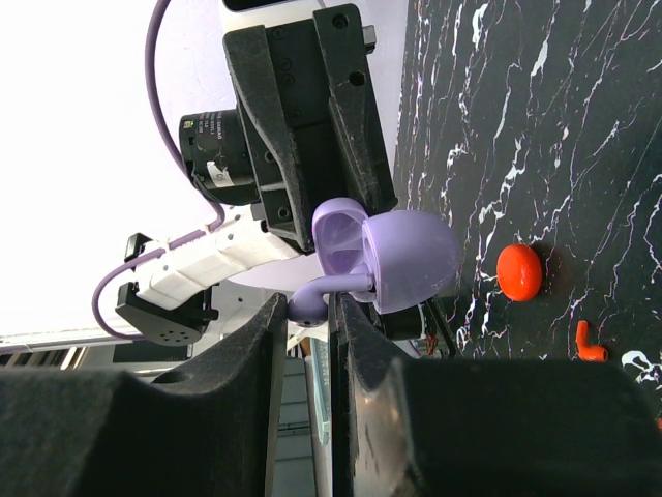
Prompt: How far into the scene is the purple earbud at column 341, row 283, counting from the camera?
[A] 35.3 cm
[B] 14.3 cm
[C] 55.5 cm
[D] 22.5 cm
Response: B

Prompt: I need to know if pixel column 333, row 57 is closer than 40 cm to the camera.
[A] No
[B] Yes
Response: B

Prompt: What is the depth value of pixel column 139, row 312?
[A] 41.8 cm
[B] 26.1 cm
Response: A

Prompt: Measure the purple earbud at column 341, row 283 to pixel column 139, row 312, straight line.
[A] 34.5 cm
[B] 65.4 cm
Response: A

Prompt: Pixel column 299, row 112 — depth?
[A] 32.8 cm
[B] 20.6 cm
[C] 52.3 cm
Response: B

Prompt: Pixel column 299, row 112 and pixel column 333, row 57: distance?
[A] 6.8 cm
[B] 3.1 cm
[C] 1.4 cm
Response: B

Prompt: Estimate how far from the lens pixel column 383, row 287 is.
[A] 13.5 cm
[B] 7.5 cm
Response: A

